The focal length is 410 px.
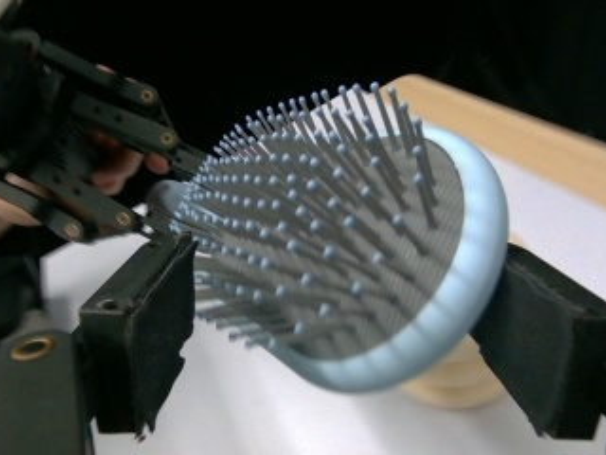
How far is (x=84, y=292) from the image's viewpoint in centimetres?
46.3

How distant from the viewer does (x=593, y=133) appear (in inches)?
50.83

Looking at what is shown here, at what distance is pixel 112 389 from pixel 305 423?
0.262m

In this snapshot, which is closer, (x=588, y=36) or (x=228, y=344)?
(x=228, y=344)

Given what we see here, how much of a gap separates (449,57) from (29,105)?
1464 mm

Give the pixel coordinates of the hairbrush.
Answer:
(360,256)

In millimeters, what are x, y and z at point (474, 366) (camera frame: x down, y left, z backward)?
(79, -97, -236)

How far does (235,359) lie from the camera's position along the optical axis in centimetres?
35.2

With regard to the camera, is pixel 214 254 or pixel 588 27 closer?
pixel 214 254

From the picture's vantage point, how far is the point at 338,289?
0.090 m

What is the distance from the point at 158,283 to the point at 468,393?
24.0 centimetres

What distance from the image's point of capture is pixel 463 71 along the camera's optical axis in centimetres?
142.1

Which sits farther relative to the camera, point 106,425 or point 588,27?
point 588,27

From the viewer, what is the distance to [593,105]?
4.089ft

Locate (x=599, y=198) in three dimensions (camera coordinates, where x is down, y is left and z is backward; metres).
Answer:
(-0.028, -0.279, -0.396)

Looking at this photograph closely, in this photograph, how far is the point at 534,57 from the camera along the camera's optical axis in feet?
4.287

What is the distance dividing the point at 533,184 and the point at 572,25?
3.560 feet

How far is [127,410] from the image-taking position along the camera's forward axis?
68 millimetres
